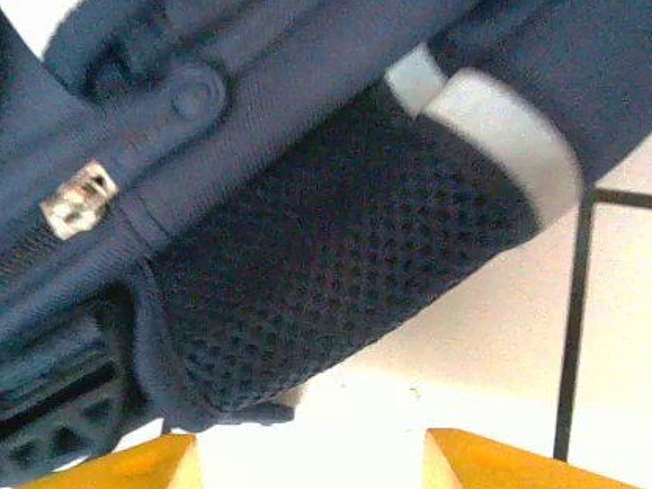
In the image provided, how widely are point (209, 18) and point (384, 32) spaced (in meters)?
0.034

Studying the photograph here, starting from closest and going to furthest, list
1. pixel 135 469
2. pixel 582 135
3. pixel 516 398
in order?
pixel 135 469, pixel 582 135, pixel 516 398

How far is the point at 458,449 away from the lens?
0.082m

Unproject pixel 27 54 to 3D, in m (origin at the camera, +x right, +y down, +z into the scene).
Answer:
(-0.064, -0.041, 0.129)

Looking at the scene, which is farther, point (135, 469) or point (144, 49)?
point (144, 49)

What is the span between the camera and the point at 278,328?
112mm

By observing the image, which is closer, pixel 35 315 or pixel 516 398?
pixel 35 315

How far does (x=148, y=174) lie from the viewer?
12.4 cm

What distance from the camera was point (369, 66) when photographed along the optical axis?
4.77 inches

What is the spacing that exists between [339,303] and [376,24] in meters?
0.053

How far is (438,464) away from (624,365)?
0.094 m

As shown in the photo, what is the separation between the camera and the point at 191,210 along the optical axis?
12.6 cm

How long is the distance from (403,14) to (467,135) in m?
0.028

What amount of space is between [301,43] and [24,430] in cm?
9.1

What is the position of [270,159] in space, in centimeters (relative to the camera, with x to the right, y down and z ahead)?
(-1.1, -1.7, 12.6)

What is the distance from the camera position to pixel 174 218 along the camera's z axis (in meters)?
0.126

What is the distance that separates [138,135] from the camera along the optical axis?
0.122m

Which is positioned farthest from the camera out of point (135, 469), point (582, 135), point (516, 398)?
point (516, 398)

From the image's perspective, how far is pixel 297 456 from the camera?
160 millimetres

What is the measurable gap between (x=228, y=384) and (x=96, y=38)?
7.2cm

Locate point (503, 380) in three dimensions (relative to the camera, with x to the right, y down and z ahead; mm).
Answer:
(45, 34, 159)

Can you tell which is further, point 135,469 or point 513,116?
point 513,116

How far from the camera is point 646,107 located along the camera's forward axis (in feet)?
0.350
